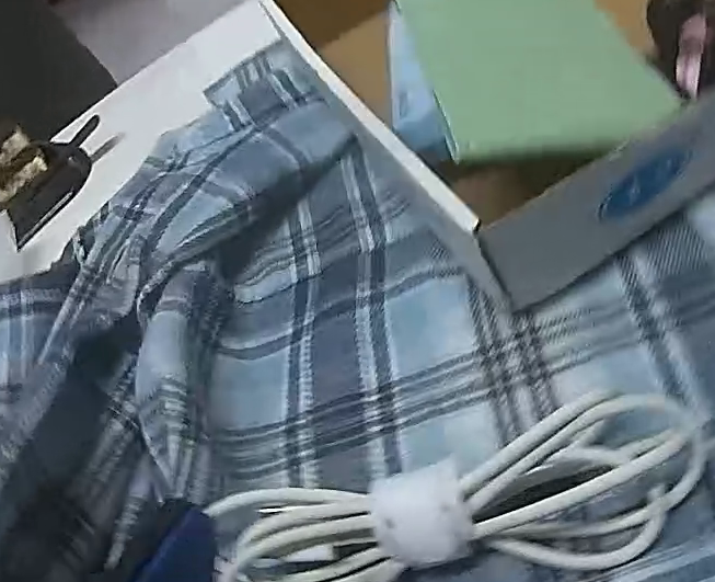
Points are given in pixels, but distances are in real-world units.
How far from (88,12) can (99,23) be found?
31.2 cm

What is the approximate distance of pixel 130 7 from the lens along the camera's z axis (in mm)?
3008

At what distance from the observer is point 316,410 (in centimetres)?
19.3

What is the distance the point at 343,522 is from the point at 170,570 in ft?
0.196

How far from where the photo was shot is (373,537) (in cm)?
14.5

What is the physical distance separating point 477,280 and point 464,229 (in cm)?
3.1

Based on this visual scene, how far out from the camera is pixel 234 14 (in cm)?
39.7

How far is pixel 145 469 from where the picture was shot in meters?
0.180

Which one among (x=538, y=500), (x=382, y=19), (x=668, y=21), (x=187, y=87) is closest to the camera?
(x=538, y=500)

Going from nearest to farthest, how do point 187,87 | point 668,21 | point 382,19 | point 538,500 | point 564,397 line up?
point 538,500 → point 564,397 → point 668,21 → point 382,19 → point 187,87

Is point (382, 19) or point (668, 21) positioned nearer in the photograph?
point (668, 21)

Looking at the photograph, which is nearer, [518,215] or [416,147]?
[518,215]

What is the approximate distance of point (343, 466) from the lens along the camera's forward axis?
0.588 feet

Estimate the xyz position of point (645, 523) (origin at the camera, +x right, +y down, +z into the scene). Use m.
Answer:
(0.063, 0.052, 0.134)

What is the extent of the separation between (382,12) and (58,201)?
0.203 meters

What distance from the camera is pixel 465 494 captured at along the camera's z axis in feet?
0.450

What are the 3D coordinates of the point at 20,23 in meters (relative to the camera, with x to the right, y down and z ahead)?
(-0.517, -0.388, 0.855)

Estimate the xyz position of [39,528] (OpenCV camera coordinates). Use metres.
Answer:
(-0.090, 0.063, 0.162)

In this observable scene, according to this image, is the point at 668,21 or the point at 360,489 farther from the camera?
the point at 668,21

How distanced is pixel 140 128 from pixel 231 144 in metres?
0.117

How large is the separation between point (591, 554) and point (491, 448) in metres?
0.039

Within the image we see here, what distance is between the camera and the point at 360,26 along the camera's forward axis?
0.971 feet

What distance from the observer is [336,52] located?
0.954 ft
